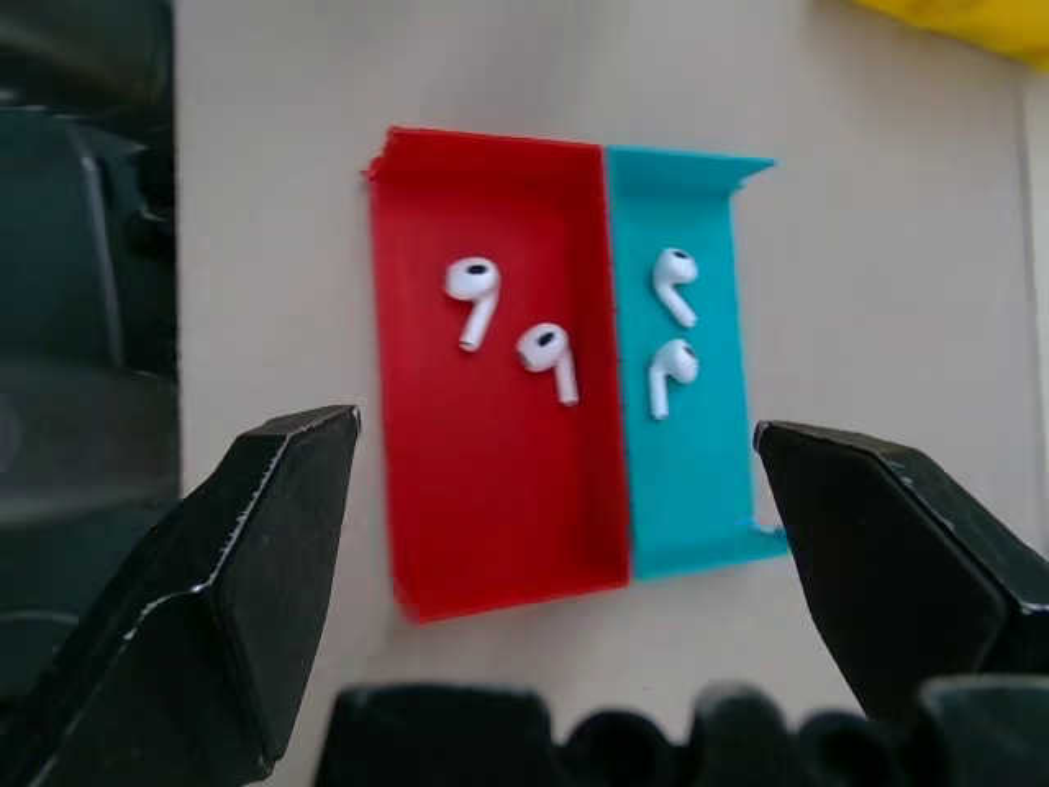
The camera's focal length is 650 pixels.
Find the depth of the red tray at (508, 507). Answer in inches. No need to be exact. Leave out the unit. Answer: 9
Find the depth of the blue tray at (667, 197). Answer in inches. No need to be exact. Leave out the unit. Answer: 10
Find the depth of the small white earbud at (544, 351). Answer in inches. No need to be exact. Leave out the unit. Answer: 9
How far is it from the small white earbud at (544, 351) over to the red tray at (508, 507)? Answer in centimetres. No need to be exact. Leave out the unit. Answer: 6
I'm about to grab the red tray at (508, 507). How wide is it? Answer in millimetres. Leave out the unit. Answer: 80
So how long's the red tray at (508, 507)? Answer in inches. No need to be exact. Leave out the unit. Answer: 6
